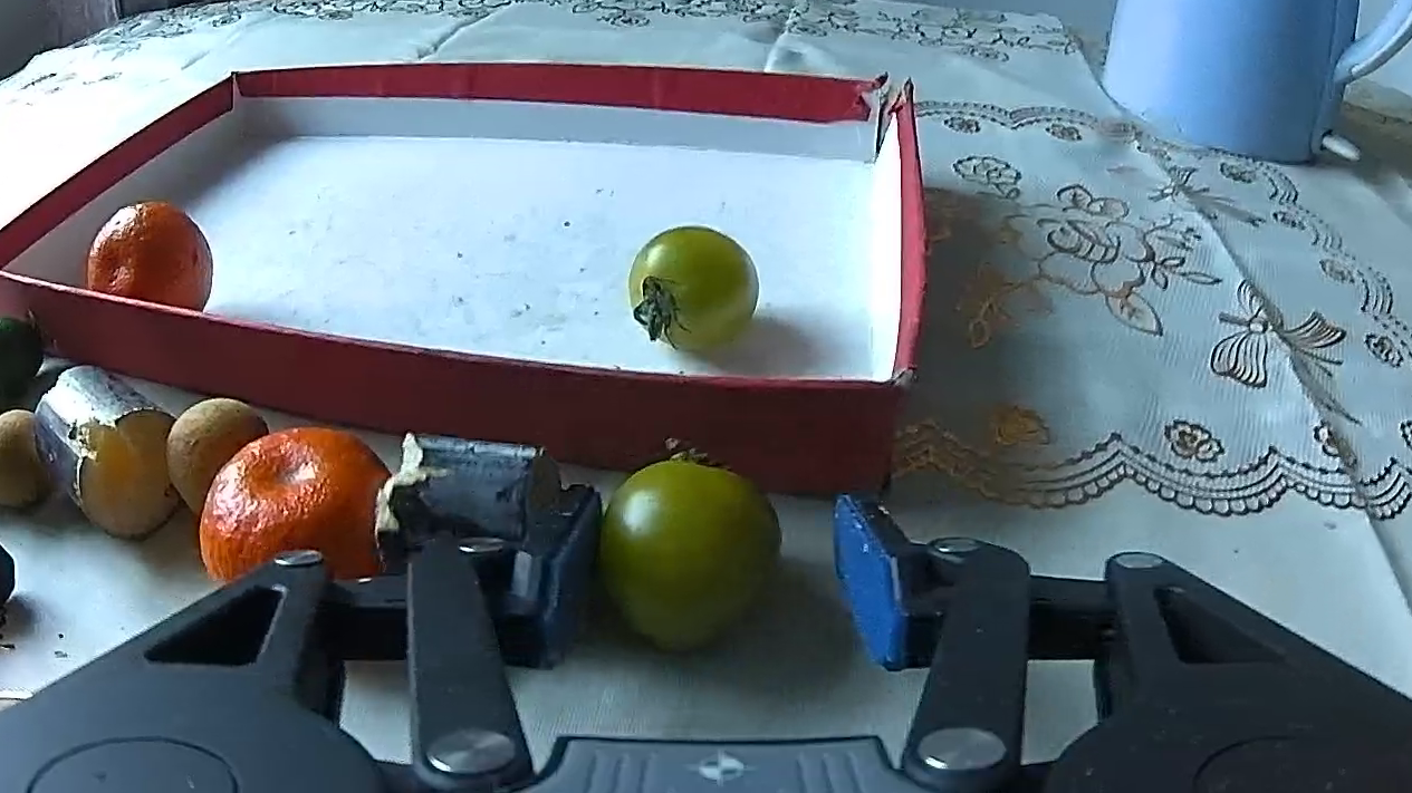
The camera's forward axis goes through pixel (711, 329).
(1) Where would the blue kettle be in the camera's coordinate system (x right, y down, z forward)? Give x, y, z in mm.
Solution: (281, -140, 374)
